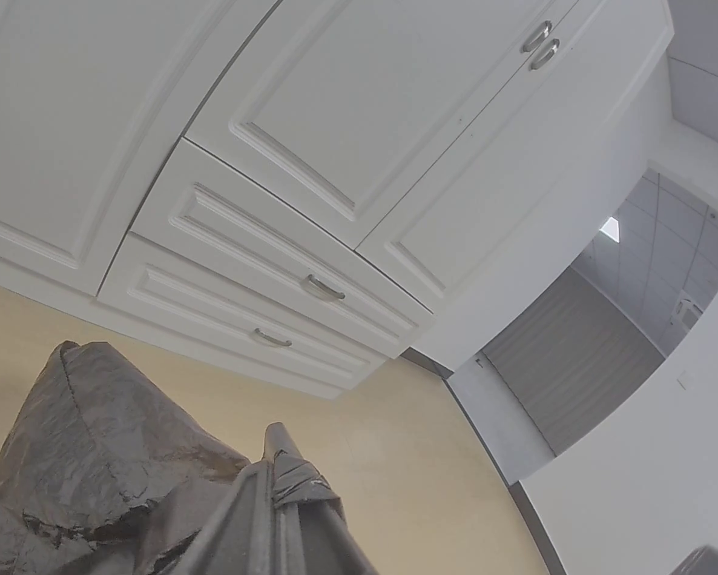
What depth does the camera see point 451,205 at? About 27.8 inches.
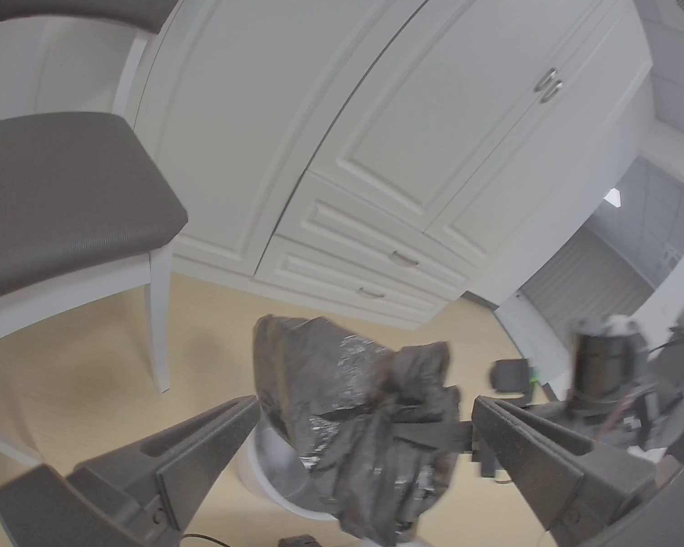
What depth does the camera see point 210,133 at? About 16.7 inches.
